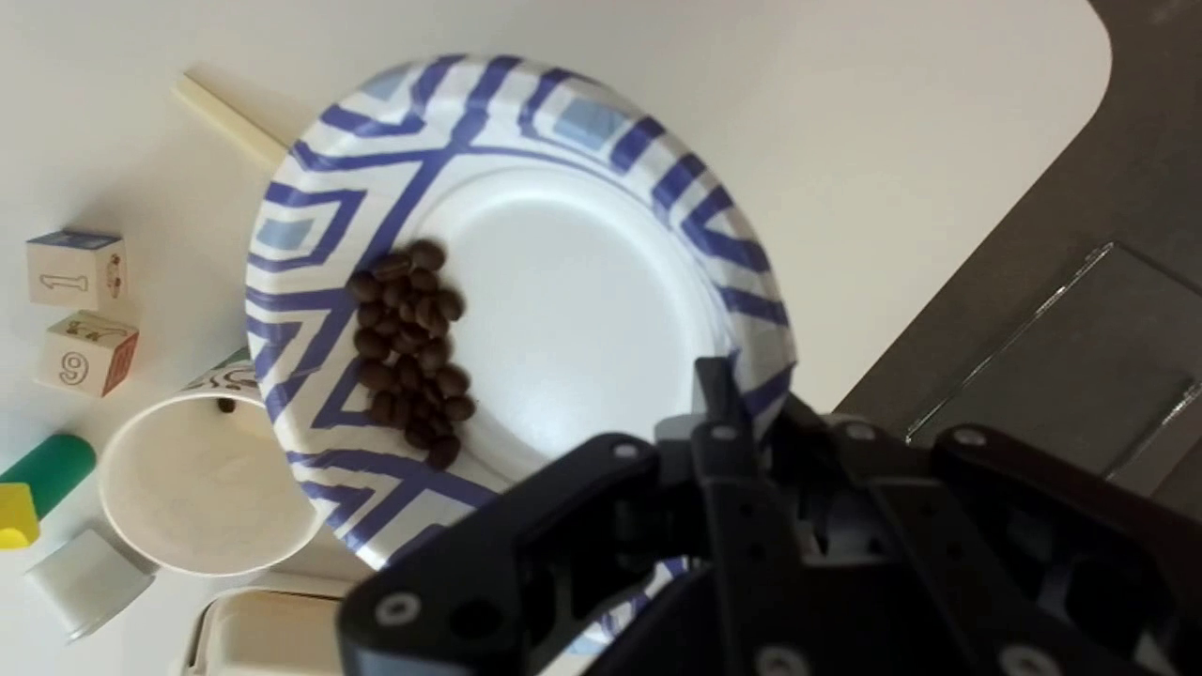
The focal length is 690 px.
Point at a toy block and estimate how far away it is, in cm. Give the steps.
Pixel: (72, 259)
Edges: (77, 232), (77, 308)
Size in the image = 308 - 232 = 76 px
Actual size: about 3.8 cm
Distance from the camera = focal length * actual size / size in the image = 690 * 3.8 / 76 = 34.5 cm
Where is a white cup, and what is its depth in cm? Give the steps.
Pixel: (202, 499)
Edges: (162, 401), (238, 574)
Size in the image = sqrt((238 - 162)^2 + (574 - 401)^2) = 189 px
Actual size: about 8.5 cm
Distance from the camera = focal length * actual size / size in the image = 690 * 8.5 / 189 = 31.0 cm
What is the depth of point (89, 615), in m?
0.376
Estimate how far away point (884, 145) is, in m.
0.432
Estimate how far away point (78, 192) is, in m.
0.347
